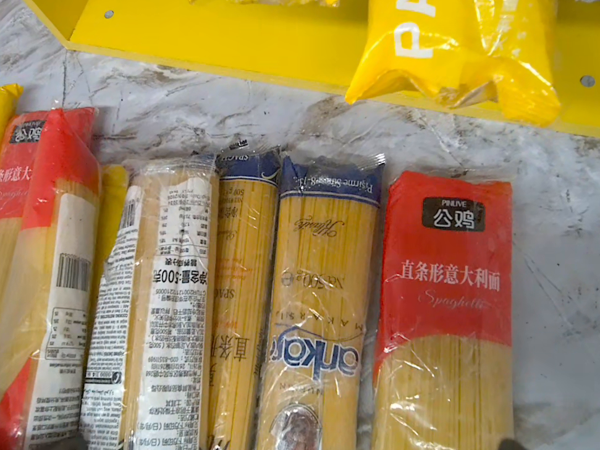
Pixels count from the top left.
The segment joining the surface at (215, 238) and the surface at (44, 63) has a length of 28.7 cm.
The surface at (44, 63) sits 41.6 cm from the camera.
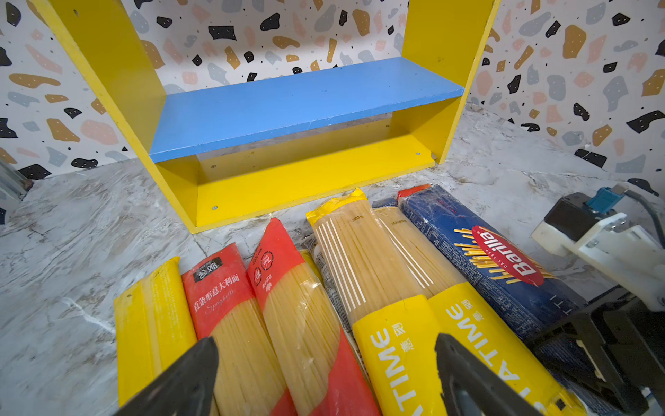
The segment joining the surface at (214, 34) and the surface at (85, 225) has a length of 44.0 cm.
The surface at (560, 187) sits 43.8 cm from the camera.
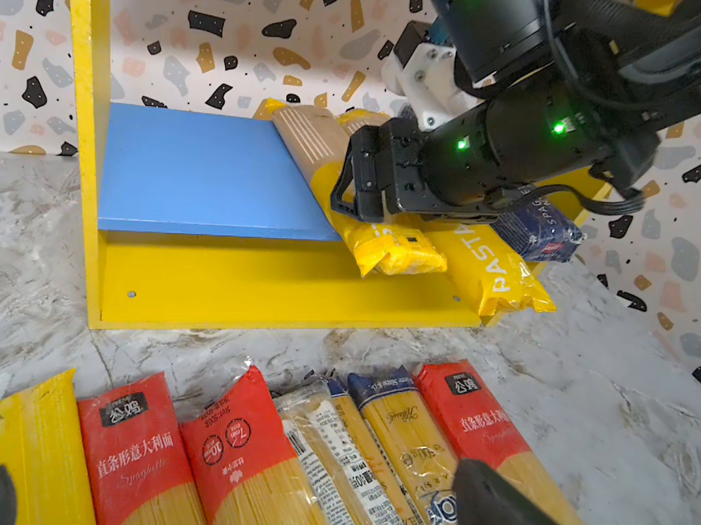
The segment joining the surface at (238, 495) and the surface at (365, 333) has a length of 27.5 cm.
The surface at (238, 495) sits 31.4 cm from the camera.
